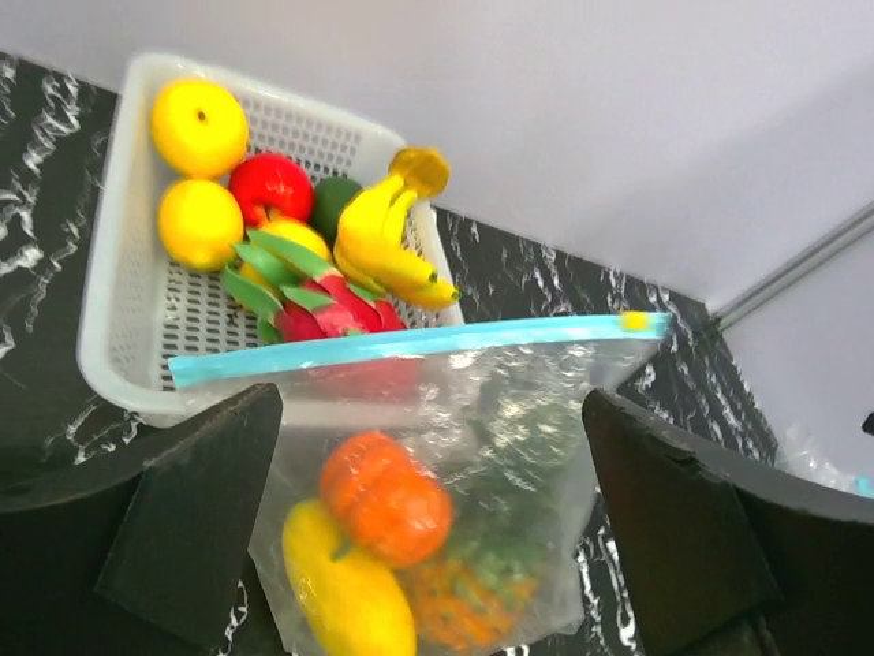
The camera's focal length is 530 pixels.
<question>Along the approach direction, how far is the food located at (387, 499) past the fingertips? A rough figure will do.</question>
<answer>About 4 cm, forward only.</answer>
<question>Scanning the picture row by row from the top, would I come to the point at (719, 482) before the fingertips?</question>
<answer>No.</answer>
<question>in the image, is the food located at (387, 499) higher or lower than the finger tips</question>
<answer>The food located at (387, 499) is lower in the image.</answer>
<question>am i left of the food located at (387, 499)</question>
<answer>No.</answer>
